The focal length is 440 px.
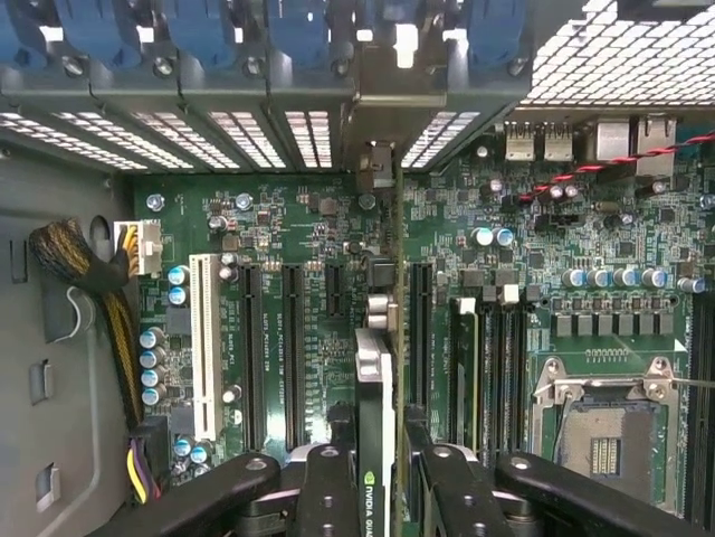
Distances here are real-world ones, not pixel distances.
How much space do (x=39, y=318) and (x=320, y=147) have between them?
4.54 inches

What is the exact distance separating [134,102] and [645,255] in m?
0.229

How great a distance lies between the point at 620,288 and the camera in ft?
0.714

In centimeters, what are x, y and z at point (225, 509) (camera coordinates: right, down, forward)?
(-2.5, 4.6, 8.5)

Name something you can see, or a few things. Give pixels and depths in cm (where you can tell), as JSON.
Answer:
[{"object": "motherboard", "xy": [291, 212], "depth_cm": 21.0}, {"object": "gpu", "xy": [373, 446]}]

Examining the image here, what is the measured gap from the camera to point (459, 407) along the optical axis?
0.211 m

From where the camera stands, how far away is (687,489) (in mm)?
224

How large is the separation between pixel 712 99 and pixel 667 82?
0.037 m

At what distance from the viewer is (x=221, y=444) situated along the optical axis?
21.3cm

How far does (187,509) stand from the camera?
80 millimetres

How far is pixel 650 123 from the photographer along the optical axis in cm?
18.4

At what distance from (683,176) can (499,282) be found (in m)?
0.108

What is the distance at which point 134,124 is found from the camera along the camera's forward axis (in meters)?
0.124

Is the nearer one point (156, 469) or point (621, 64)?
point (621, 64)

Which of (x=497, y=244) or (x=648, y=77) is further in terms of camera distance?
(x=497, y=244)

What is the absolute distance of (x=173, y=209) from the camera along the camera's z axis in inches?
8.16

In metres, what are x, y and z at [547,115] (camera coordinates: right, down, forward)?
(0.081, -0.066, 0.184)

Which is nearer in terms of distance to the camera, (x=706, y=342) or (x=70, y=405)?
(x=70, y=405)
